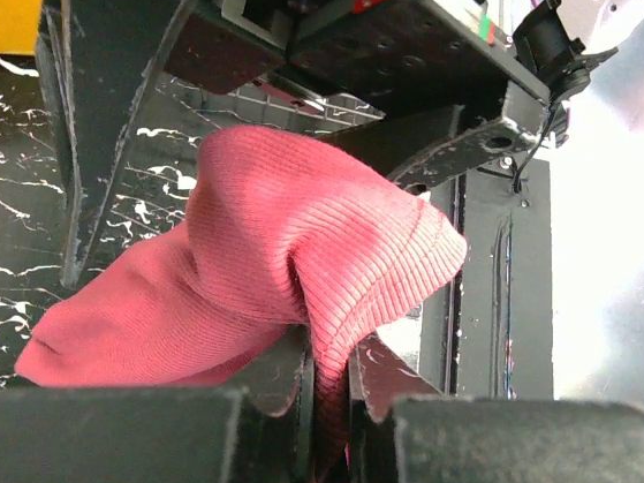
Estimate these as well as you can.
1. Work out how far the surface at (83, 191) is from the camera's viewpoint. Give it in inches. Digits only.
4.7
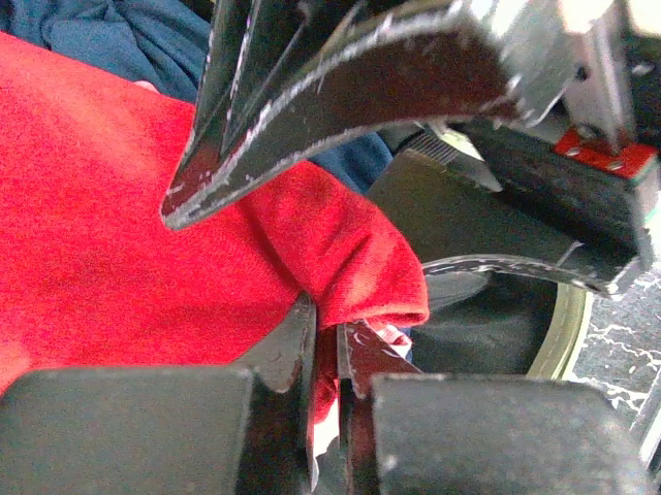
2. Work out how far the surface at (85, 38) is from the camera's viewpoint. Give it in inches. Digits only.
7.9
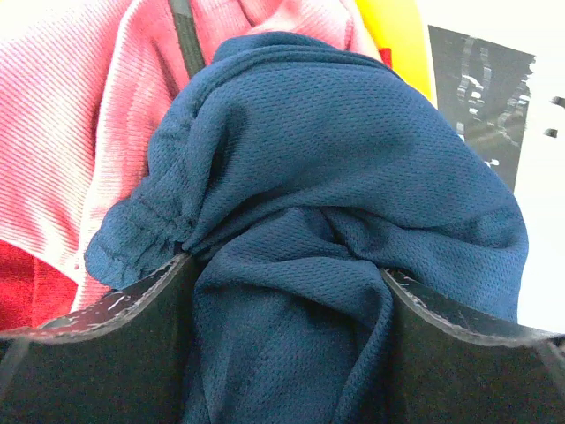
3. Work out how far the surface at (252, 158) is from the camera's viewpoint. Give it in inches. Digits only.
4.2
